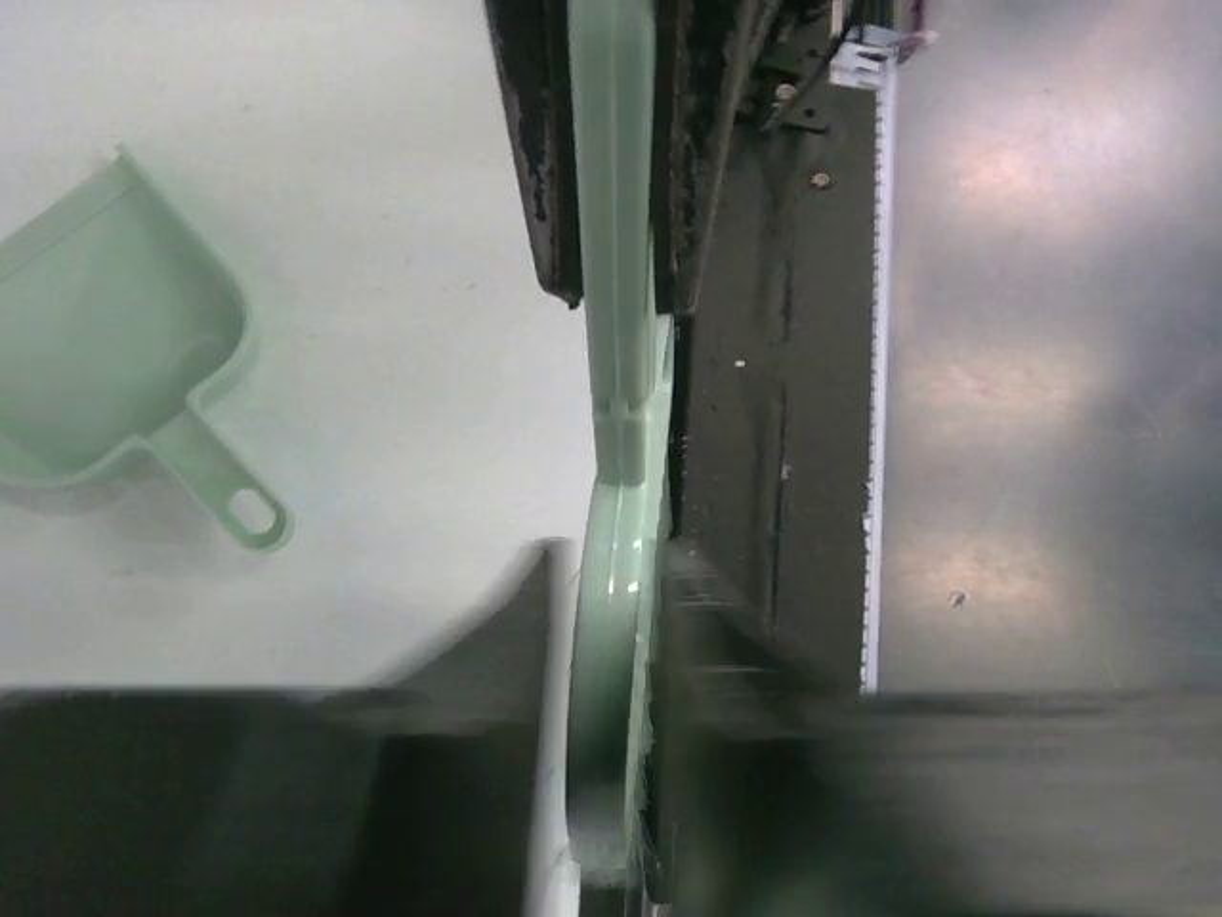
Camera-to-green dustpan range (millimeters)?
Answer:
364 mm.
